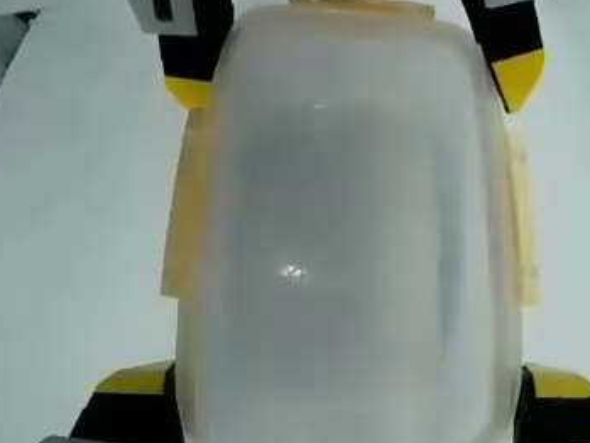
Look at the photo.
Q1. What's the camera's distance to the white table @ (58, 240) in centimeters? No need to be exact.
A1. 18 cm.

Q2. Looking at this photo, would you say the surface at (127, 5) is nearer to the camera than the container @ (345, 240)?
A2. Nope.

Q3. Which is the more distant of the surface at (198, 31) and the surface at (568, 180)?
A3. The surface at (568, 180).

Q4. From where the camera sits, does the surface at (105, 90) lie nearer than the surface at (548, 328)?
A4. Nope.

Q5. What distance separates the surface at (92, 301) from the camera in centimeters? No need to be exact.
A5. 17 cm.

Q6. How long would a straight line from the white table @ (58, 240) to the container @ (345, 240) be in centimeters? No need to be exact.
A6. 17 cm.

